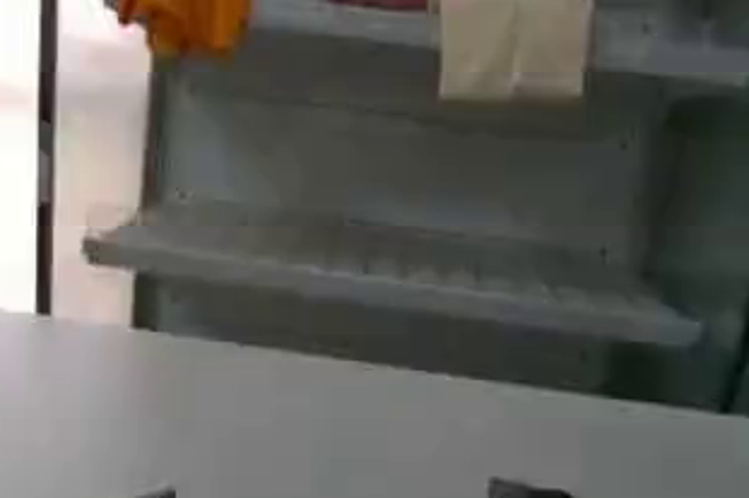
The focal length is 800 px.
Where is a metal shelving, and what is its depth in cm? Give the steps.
Location: (494, 280)
Edges: (118, 228), (667, 306)
Size in pixels = √((667 − 118)² + (306 − 228)²) = 555 px
Actual size ≈ 85.7 cm
Depth = focal length × actual size ÷ size in pixels = 800 × 85.7 ÷ 555 = 123.5 cm
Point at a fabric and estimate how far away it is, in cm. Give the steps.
Location: (516, 22)
Edges: (441, 37), (591, 37)
Size in pixels = 591 − 441 = 150 px
Actual size ≈ 19.3 cm
Depth = focal length × actual size ÷ size in pixels = 800 × 19.3 ÷ 150 = 102.9 cm
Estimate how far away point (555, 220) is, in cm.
146.1
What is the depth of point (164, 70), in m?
1.46
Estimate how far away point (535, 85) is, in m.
1.05
